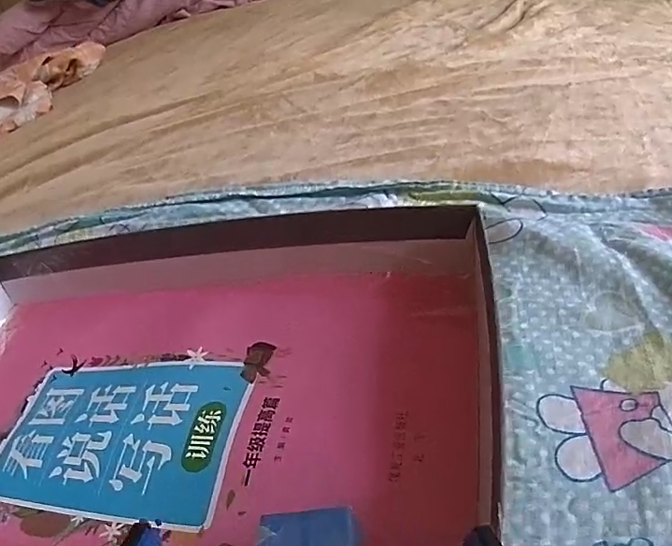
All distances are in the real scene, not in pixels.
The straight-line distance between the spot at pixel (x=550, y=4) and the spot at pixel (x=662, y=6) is 9.1 inches.
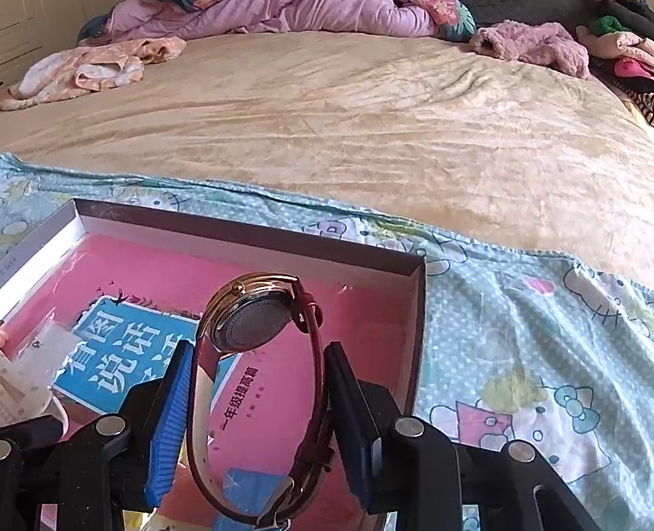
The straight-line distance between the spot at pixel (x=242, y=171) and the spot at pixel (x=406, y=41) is 38.2 inches.
